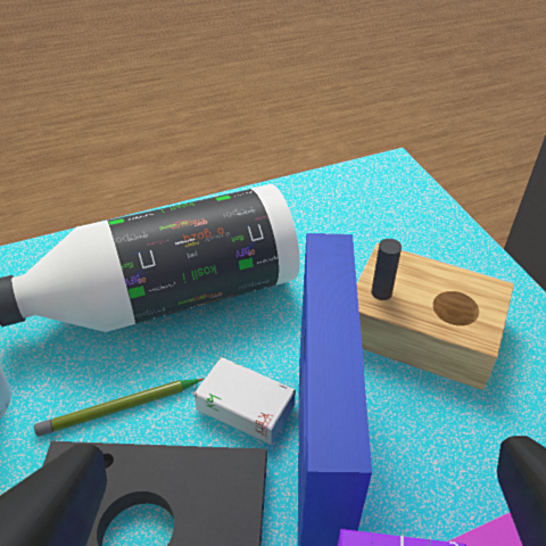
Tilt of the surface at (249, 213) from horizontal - 16 degrees
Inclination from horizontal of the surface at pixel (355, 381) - 0 degrees
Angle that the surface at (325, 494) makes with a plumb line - 0 degrees
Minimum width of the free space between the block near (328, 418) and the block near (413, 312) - 0.8 inches
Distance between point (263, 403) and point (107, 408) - 3.6 inches
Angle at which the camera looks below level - 45 degrees
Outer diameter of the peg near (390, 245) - 0.5 inches
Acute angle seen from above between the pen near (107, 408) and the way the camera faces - 69 degrees
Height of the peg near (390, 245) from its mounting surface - 1.6 inches
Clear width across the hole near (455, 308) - 1.2 inches
